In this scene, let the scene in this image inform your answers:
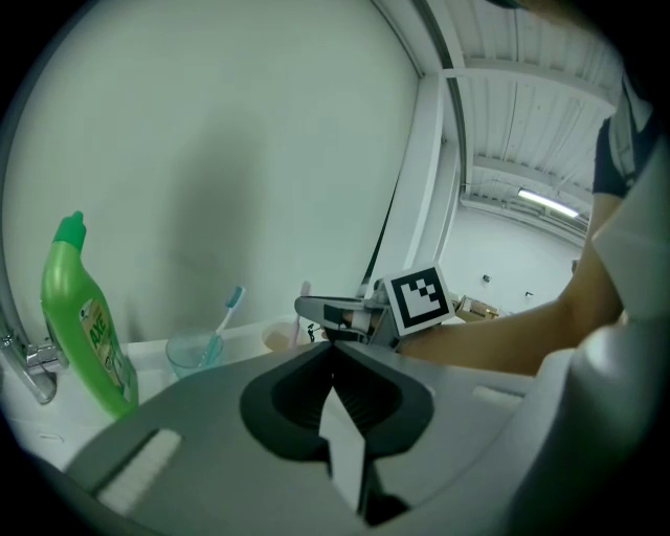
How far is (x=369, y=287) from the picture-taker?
3.558 ft

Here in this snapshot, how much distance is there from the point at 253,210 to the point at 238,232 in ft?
0.241

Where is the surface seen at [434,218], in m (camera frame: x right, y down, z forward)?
(1.138, -0.564, 1.575)

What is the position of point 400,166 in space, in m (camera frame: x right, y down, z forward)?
(0.436, -0.670, 0.898)

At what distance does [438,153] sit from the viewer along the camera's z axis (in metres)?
0.857

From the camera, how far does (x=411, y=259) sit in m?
1.026

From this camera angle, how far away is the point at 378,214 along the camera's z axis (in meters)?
0.899

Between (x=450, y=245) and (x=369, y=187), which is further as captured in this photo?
(x=450, y=245)

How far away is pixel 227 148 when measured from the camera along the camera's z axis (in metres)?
0.277

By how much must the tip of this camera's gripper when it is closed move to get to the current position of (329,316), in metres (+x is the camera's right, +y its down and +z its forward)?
(-0.015, 0.006, 0.075)

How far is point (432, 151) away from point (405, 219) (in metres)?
0.498

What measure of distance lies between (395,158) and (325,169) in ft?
1.973

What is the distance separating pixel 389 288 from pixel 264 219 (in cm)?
40.7

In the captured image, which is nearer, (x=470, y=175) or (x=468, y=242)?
(x=470, y=175)

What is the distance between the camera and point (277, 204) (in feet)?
1.434

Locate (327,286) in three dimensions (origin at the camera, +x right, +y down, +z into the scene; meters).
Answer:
(-0.037, 0.093, 0.779)

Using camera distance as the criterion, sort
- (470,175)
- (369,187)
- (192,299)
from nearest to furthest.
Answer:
(192,299)
(369,187)
(470,175)

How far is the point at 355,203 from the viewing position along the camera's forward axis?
705 mm

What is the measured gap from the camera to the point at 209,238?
0.328 metres

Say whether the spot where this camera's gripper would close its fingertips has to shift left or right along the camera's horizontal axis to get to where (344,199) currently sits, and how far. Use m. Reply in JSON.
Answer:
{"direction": "right", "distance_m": 0.036}

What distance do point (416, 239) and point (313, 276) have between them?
0.723 meters

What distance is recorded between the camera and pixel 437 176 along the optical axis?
150.7 centimetres

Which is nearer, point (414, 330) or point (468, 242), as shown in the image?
point (414, 330)

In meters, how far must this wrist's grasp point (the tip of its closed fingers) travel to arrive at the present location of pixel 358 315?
0.069

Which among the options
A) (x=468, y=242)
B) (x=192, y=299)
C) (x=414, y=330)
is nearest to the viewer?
(x=414, y=330)

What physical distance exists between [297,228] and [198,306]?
0.387 m

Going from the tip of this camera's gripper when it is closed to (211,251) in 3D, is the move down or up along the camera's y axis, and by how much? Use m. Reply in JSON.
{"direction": "up", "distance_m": 0.094}
